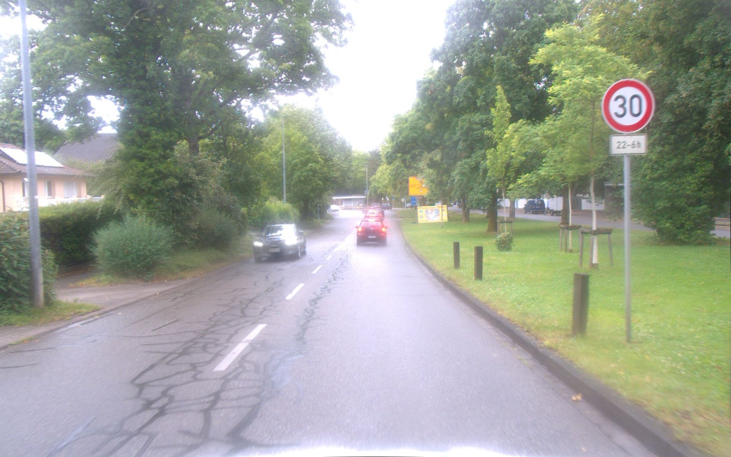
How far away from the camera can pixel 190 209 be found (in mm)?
20735

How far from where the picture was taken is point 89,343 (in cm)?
837

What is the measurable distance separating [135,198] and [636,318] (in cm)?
1468

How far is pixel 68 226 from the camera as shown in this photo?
20.0m

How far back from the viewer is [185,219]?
69.7 ft

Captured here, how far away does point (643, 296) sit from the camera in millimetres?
11578

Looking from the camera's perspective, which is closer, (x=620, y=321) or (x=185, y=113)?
(x=620, y=321)

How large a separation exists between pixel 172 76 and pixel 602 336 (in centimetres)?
1700

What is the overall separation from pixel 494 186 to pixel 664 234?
452 inches

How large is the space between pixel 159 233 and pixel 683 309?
1402 centimetres

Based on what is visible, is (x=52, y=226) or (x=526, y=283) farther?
(x=52, y=226)

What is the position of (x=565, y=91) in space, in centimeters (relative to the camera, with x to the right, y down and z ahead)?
(481, -315, 1522)

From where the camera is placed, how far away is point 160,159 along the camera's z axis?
60.9ft

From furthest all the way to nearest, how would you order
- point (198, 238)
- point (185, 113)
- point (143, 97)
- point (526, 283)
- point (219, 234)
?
point (219, 234), point (198, 238), point (185, 113), point (143, 97), point (526, 283)

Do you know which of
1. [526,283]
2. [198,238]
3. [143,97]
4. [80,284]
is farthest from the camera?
[198,238]

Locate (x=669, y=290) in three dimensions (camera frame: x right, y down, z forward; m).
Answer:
(5.88, 1.24, 12.11)

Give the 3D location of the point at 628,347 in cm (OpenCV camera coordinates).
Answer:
(279, 127, 667)

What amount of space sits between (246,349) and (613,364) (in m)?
4.08

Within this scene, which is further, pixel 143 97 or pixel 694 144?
pixel 694 144

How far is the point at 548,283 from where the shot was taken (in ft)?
43.2

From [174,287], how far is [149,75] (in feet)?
19.2

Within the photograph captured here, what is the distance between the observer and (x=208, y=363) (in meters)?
6.60

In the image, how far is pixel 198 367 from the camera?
6.51m
